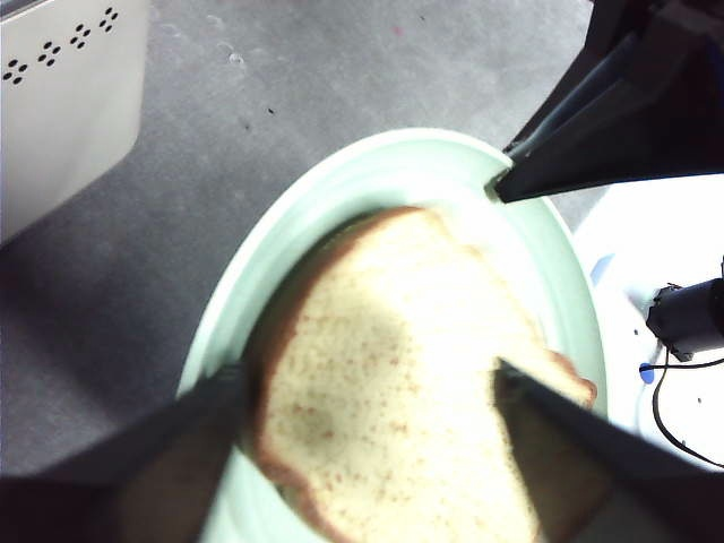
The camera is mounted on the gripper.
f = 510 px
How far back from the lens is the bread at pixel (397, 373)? roughly 14.0 cm
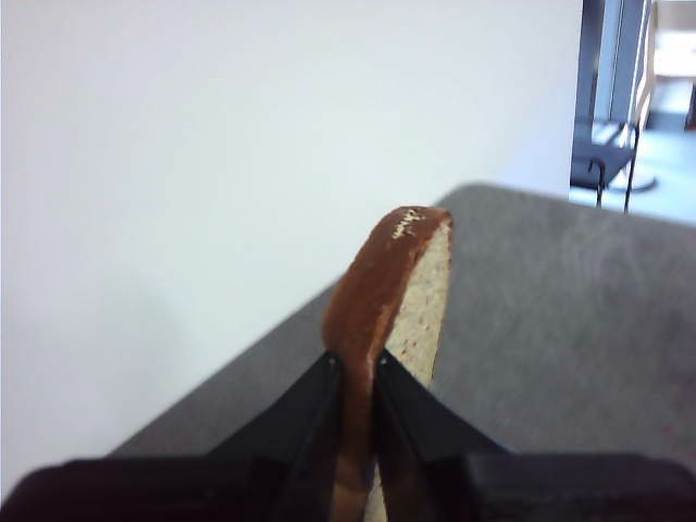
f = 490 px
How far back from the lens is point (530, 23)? roughly 119.7 cm
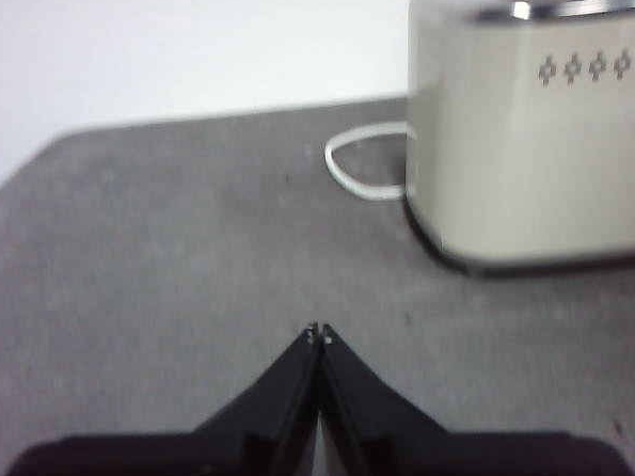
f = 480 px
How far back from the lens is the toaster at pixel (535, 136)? roughly 27.8 cm
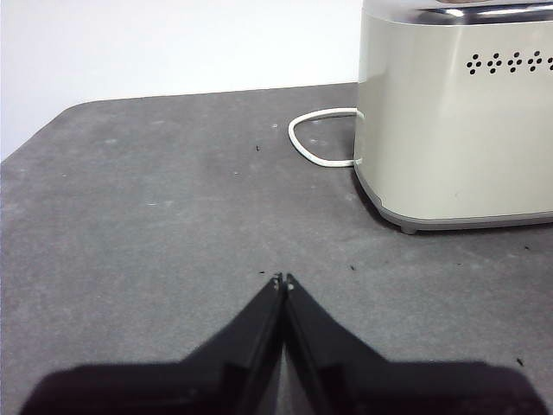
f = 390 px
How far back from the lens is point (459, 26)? roughly 24.4 cm
